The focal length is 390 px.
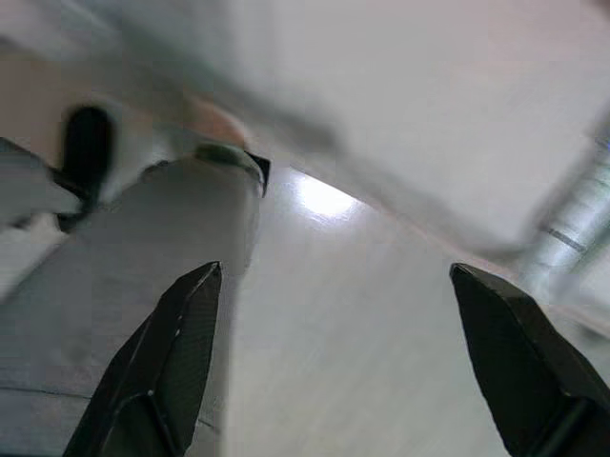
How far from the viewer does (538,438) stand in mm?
72

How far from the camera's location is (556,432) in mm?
69

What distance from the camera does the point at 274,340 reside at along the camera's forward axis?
2.217ft

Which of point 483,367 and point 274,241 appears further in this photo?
point 274,241

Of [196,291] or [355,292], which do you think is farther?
[355,292]

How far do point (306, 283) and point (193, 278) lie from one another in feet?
1.883

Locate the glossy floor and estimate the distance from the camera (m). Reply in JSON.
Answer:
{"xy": [381, 285], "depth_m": 0.668}

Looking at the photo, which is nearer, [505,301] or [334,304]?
[505,301]

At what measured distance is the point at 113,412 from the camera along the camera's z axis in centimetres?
7.2

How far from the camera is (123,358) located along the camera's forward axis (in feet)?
0.220

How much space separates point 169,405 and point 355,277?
0.602m

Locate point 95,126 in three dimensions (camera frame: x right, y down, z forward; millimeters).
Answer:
(-306, -143, 563)

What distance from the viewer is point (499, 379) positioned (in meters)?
0.085

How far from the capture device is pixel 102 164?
57.8 cm

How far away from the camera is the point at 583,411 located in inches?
2.57

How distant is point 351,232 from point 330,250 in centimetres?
4.6

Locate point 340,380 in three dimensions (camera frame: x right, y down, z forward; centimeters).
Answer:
(6.5, 28.8, 70.7)

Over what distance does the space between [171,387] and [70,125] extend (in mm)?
600
